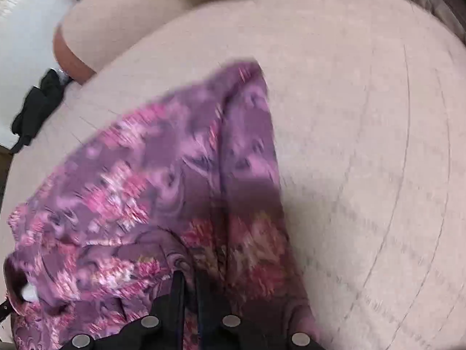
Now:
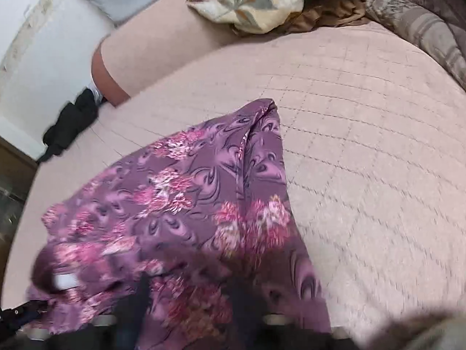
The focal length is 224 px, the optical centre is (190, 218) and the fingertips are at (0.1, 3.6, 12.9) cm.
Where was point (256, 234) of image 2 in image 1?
[235, 270]
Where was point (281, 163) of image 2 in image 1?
[272, 153]
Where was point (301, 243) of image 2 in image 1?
[300, 287]
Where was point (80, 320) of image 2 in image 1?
[52, 339]
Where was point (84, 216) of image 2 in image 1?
[38, 227]
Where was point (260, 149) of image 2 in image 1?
[240, 133]
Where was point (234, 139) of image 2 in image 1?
[203, 118]
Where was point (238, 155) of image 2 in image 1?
[210, 142]
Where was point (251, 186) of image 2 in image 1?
[228, 191]
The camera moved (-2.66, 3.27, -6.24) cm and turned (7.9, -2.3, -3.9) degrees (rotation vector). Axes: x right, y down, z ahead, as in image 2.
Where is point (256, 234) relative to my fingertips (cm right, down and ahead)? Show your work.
Same point in image 1: (235, 270)
Lens distortion: small
Without the rotation = (235, 270) rotated by (-7.9, 2.3, 3.9) degrees = (242, 308)
Disparity in y = 308 - 234 = 74 px
Pixels from centre = 308 - 218 = 90 px
Depth = (focal length * move down - pixels from centre * move ahead) / disparity = (224 * 3.27 - 90 * (-6.24)) / 74 = (732.48 - (-561.6)) / 74 = 1294.08 / 74 = 17.5 cm
Right of the camera: about 5.3 cm
Down from the camera: about 1.3 cm
From the fingertips = (right, down, depth) - fingertips = (5.3, 1.3, 17.5) - (0.1, 3.6, 12.9) = (5.2, -2.3, 4.6) cm
Between the fingers? no
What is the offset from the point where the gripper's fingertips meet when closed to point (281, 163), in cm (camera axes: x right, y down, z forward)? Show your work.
Same point in image 1: (272, 153)
Lens distortion: small
Without the rotation = (272, 153) rotated by (-7.9, 2.3, 3.9) degrees = (283, 191)
Disparity in y = 191 - 163 = 28 px
Pixels from centre = 191 - 218 = -27 px
Depth = (focal length * move down - pixels from centre * move ahead) / disparity = (224 * 3.27 - (-27) * (-6.24)) / 28 = (732.48 - 168.48) / 28 = 564 / 28 = 20.1 cm
Right of the camera: about 8.9 cm
Down from the camera: about -5.4 cm
From the fingertips = (right, down, depth) - fingertips = (8.9, -5.4, 20.1) - (0.1, 3.6, 12.9) = (8.8, -9.0, 7.2) cm
Between the fingers? no
